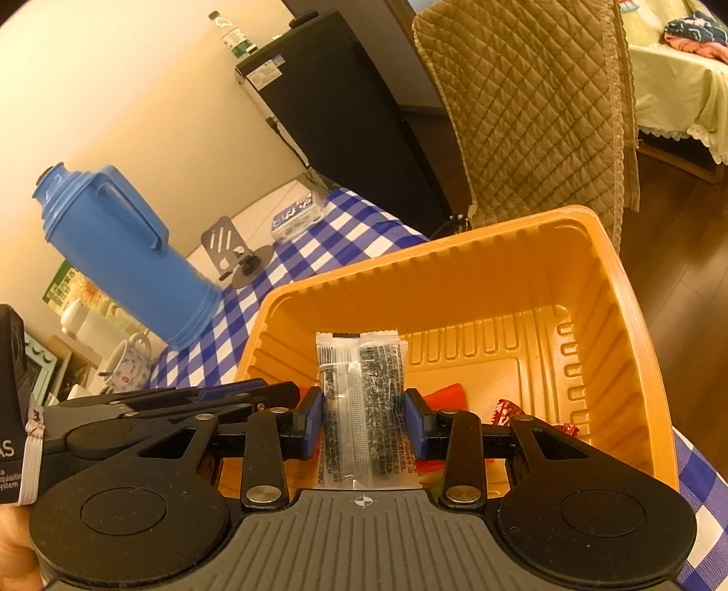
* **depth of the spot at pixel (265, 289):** 45 cm
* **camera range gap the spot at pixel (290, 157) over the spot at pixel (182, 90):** 29 cm
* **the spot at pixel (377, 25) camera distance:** 196 cm
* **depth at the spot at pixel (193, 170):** 94 cm
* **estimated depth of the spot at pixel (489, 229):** 21 cm
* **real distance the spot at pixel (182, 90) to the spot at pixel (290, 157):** 45 cm
